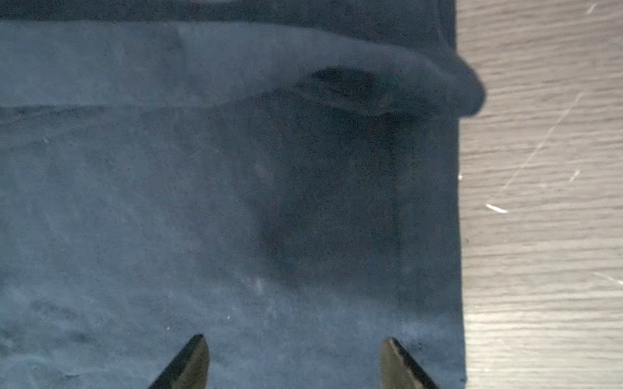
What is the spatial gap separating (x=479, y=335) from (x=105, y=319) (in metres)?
0.158

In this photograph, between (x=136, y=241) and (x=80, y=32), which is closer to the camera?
(x=80, y=32)

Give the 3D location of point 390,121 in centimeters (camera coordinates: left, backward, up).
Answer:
(-2.8, -10.3, 2.5)

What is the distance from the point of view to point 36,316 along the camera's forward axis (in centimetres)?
12.4

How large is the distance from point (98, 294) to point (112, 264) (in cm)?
1.6

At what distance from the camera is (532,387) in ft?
0.395

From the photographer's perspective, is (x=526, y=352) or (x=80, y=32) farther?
(x=526, y=352)

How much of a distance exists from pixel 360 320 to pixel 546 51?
0.111 m

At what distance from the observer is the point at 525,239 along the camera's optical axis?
0.109 metres

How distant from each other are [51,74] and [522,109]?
0.533 feet

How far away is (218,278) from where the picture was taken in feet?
0.385

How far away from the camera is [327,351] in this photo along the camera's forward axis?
0.405 ft

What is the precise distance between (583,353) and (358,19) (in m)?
0.143

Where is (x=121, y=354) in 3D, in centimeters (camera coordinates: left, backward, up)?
(8.7, -12.7, -6.8)

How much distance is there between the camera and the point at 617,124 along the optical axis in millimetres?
98

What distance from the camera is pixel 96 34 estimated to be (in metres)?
0.090

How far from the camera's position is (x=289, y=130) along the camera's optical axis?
0.102 meters

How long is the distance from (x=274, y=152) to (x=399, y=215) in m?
0.052

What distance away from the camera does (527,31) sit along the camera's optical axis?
9.5 centimetres

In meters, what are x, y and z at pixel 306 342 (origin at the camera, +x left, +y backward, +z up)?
(0.003, -0.123, -0.059)

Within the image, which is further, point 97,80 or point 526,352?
point 526,352
